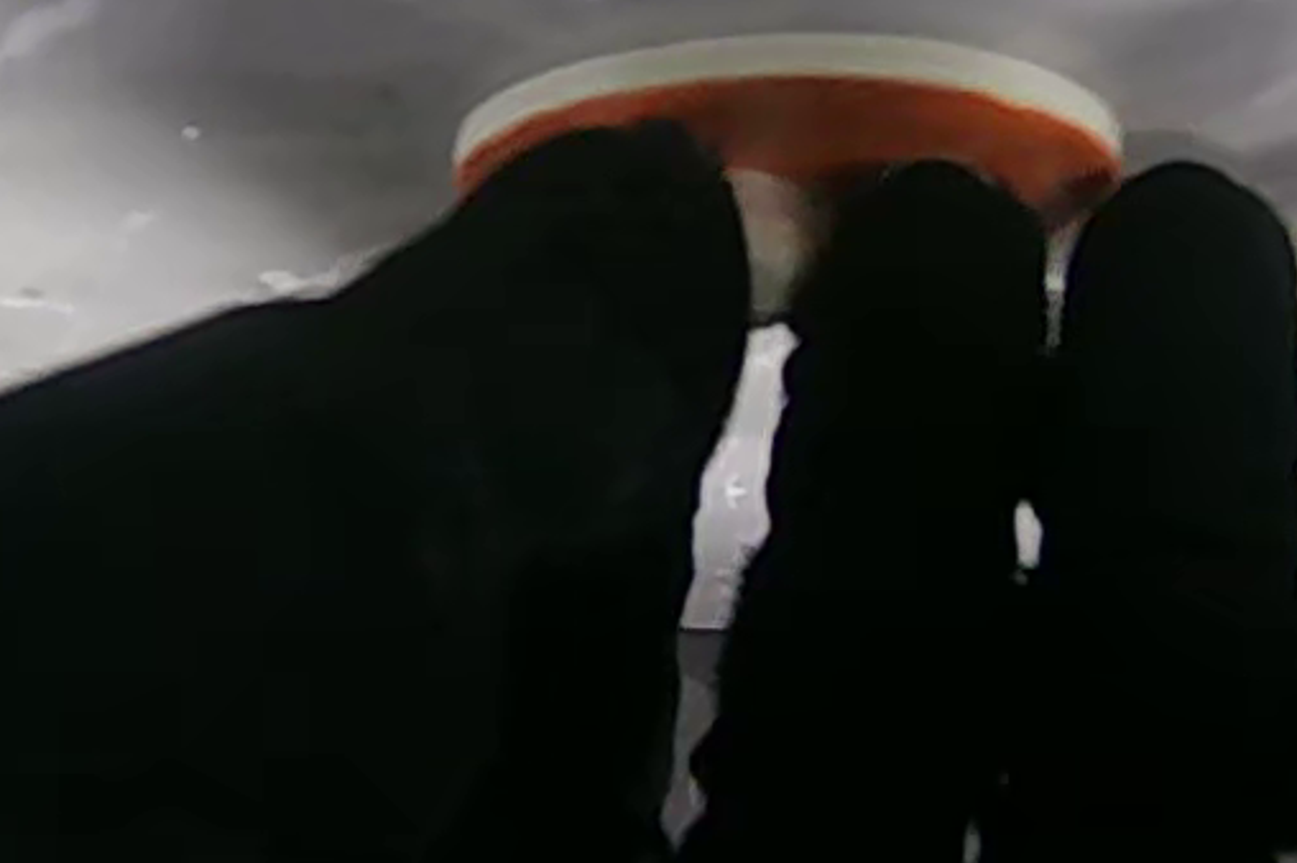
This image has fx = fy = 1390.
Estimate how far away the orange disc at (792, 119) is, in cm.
10.3
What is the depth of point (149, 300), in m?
0.162
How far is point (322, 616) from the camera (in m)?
0.062
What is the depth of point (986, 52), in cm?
9.3
